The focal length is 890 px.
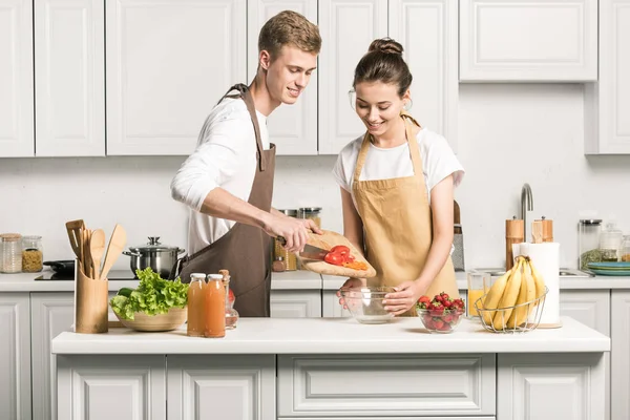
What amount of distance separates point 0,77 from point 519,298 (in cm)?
298

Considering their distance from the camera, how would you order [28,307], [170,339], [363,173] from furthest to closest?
[28,307] > [363,173] > [170,339]

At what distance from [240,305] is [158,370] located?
631mm

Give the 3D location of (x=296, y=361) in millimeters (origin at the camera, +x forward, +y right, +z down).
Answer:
(2439, -51, 418)

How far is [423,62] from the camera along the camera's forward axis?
4.39 m

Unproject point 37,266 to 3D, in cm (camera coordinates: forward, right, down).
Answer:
(452, -142, 29)

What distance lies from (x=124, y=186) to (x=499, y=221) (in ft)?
6.72

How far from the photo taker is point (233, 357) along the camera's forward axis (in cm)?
243

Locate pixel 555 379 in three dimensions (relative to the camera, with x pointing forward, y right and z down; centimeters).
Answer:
(245, 67, 47)

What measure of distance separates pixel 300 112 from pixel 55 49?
1247 mm

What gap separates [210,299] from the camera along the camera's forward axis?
7.89 feet

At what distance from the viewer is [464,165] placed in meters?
4.85

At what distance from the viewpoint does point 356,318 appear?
2.67 metres

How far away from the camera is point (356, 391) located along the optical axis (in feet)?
8.03

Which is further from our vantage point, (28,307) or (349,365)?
(28,307)

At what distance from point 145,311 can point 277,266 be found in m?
2.00

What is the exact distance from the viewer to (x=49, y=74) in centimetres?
436

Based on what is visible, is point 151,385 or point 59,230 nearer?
point 151,385

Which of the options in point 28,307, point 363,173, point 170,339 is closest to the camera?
point 170,339

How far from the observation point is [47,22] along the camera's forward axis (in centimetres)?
435

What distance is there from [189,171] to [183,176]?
3 centimetres

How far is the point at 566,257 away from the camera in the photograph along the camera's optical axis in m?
4.84

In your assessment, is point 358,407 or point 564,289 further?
point 564,289
